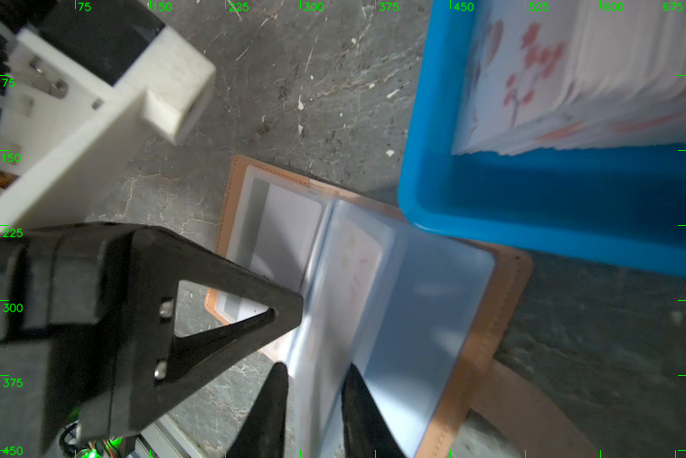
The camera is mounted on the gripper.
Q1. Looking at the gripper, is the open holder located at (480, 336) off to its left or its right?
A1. Right.

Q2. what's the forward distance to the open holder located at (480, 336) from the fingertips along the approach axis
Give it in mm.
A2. 12 millimeters.

